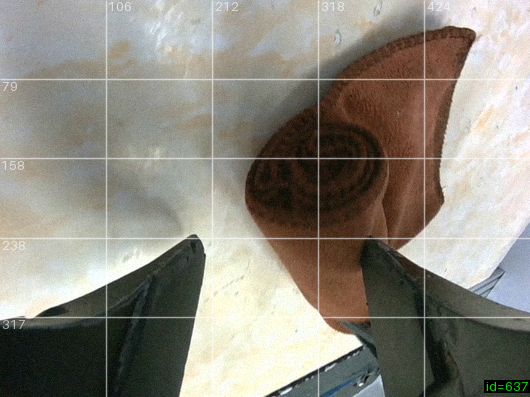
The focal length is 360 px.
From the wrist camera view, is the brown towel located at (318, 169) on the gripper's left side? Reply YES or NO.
NO.
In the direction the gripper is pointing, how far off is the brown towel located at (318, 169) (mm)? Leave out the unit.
20
